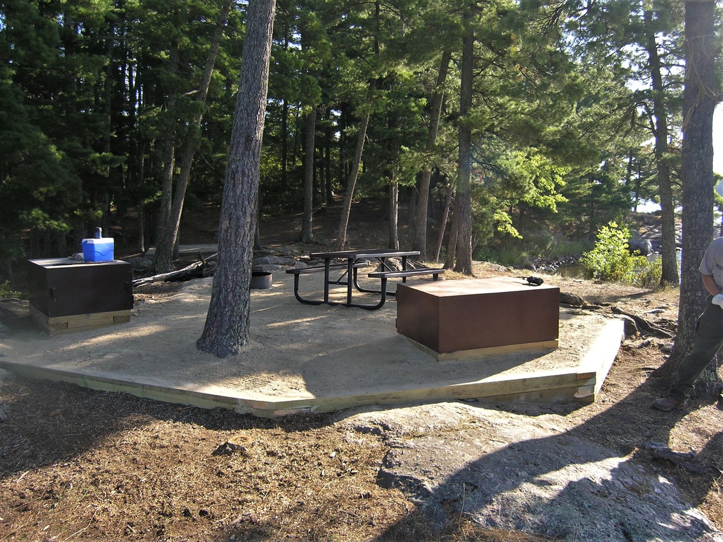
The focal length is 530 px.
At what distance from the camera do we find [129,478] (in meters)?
3.34

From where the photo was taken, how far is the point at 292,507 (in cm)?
305

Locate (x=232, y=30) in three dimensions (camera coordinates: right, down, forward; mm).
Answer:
(-3352, -6269, 13914)

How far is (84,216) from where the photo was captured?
48.5ft

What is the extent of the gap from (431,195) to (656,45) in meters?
15.0

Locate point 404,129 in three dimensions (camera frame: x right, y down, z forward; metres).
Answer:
(1.63, -5.44, 20.52)

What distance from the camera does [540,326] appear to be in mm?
5648

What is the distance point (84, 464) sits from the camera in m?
3.48

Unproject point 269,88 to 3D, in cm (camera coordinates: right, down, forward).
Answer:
(-238, -471, 1380)

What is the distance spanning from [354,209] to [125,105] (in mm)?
12848

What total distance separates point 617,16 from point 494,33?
385 centimetres

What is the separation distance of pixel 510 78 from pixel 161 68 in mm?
8986

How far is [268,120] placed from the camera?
26828 millimetres

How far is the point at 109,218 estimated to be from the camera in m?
27.5

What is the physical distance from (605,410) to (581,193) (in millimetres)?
25815

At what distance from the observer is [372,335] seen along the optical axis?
628cm

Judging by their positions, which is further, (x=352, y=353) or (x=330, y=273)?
(x=330, y=273)

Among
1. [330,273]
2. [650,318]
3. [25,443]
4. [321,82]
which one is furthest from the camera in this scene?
[321,82]

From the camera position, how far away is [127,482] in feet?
10.8

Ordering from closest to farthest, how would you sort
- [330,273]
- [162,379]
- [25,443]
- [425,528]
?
[425,528] → [25,443] → [162,379] → [330,273]

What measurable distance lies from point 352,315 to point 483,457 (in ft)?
13.1

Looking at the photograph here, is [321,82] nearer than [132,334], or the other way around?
[132,334]

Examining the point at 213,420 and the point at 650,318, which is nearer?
the point at 213,420
